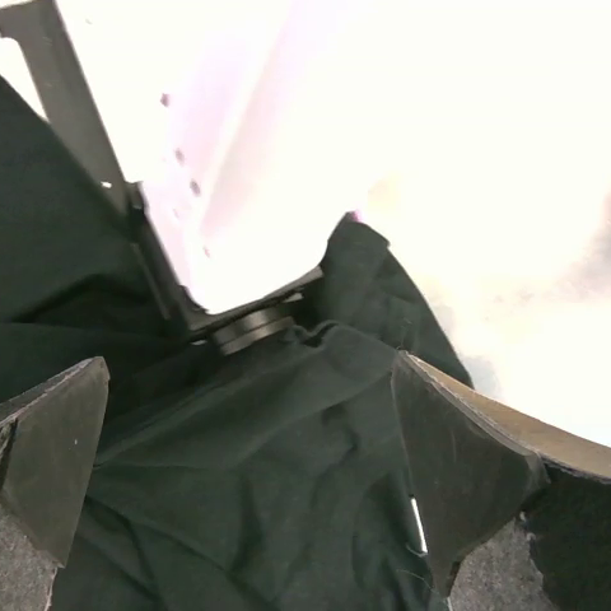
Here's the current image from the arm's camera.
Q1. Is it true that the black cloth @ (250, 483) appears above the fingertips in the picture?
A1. no

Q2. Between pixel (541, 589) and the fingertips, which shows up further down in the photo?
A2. pixel (541, 589)

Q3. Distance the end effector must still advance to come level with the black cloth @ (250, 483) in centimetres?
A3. 4.0 cm

